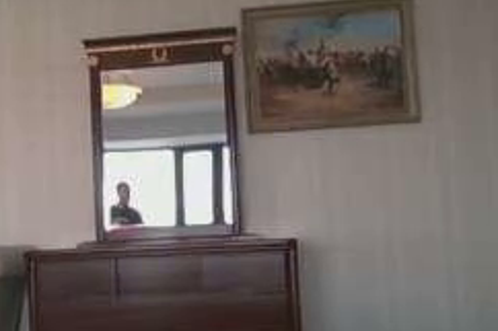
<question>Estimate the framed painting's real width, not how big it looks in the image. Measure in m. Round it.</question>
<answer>0.8 m.</answer>
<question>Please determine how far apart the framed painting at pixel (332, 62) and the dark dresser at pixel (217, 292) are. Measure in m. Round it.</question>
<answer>1.2 m.</answer>
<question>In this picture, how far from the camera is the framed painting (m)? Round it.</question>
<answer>3.7 m.</answer>
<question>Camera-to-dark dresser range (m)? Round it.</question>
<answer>3.3 m.</answer>
